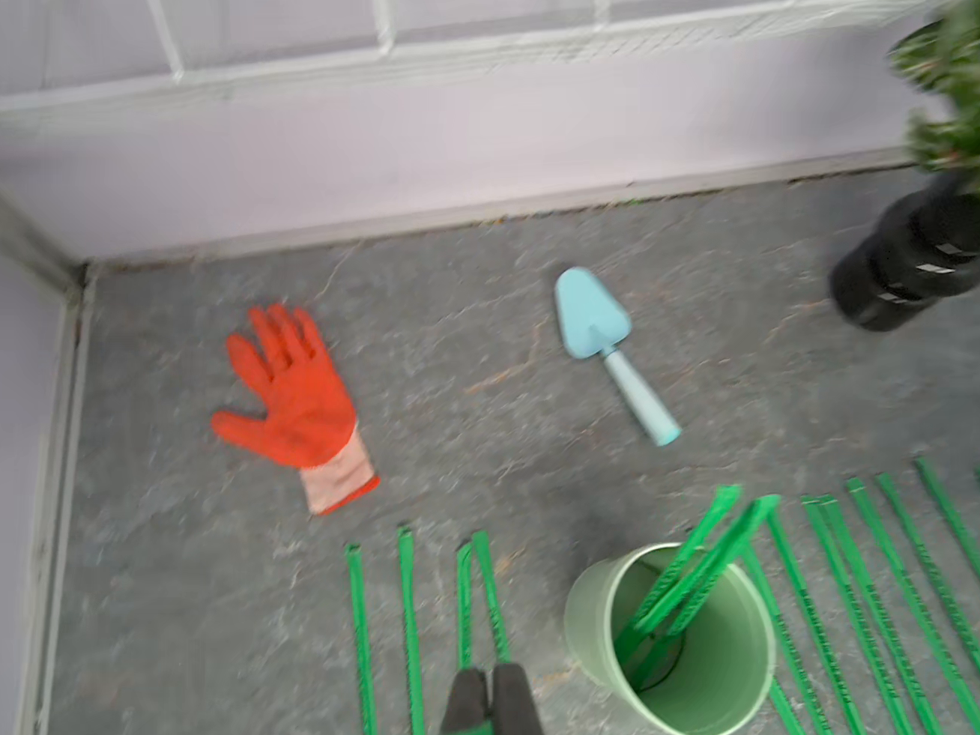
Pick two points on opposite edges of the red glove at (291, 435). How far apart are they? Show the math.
True size: about 20.0 cm
Opposite edges: (246, 339), (327, 511)
Size in pixels = sqrt((327 - 246)^2 + (511 - 339)^2) = 190 px
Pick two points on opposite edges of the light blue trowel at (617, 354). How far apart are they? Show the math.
True size: about 18.6 cm
Opposite edges: (556, 284), (677, 422)
Size in pixels = sqrt((677 - 556)^2 + (422 - 284)^2) = 184 px
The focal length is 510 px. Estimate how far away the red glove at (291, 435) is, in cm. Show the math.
Distance from the camera = focal length * true size / size in pixels = 510 * 20.0 / 190 = 53.7 cm
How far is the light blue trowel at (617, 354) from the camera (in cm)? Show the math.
Distance from the camera = focal length * true size / size in pixels = 510 * 18.6 / 184 = 51.6 cm
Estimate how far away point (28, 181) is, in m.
0.50
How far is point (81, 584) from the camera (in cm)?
47.7
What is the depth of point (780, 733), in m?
0.43
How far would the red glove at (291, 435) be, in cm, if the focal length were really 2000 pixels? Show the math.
Distance from the camera = focal length * true size / size in pixels = 2000 * 20.0 / 190 = 210.5 cm
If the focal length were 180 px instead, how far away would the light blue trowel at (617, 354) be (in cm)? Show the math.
Distance from the camera = focal length * true size / size in pixels = 180 * 18.6 / 184 = 18.2 cm
